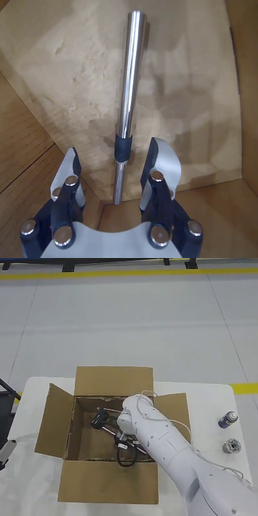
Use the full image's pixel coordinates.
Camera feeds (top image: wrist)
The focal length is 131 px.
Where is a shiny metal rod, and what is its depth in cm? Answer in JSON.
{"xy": [127, 80], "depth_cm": 11.1}
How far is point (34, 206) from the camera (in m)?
0.133
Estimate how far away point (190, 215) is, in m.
0.160
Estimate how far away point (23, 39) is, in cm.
12.1
